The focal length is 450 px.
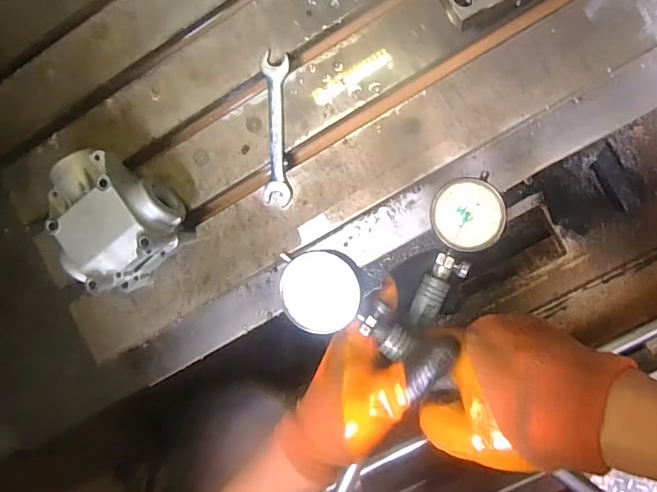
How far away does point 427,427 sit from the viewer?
290 mm

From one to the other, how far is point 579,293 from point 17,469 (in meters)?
1.367

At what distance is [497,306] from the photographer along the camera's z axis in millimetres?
1007

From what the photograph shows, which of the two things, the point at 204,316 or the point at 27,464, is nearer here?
the point at 204,316

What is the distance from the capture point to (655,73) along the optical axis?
0.499 m

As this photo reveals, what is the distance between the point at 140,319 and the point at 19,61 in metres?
0.370

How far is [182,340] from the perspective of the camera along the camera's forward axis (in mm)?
715

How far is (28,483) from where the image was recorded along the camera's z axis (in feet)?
4.103

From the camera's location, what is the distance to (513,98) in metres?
0.468

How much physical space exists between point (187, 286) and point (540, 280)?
29.50 inches

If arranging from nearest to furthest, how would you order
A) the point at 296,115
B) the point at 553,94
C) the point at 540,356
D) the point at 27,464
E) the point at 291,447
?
the point at 540,356 < the point at 291,447 < the point at 553,94 < the point at 296,115 < the point at 27,464

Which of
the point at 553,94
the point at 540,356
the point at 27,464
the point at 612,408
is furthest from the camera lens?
the point at 27,464

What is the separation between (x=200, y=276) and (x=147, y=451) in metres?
0.901

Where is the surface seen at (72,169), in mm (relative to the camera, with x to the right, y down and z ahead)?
(-281, -88, 531)

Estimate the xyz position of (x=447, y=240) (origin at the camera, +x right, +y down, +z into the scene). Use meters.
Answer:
(0.092, -0.005, 0.338)

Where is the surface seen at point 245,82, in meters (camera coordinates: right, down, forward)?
(-0.098, -0.202, 0.547)

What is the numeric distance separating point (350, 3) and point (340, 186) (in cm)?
21.4

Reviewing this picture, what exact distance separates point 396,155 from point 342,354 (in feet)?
0.893

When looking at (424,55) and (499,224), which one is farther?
(424,55)

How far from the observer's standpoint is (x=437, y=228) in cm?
33.9

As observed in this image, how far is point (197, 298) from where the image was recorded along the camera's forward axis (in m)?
0.601

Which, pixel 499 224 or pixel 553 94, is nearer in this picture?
pixel 499 224

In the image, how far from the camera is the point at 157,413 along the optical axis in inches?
51.84
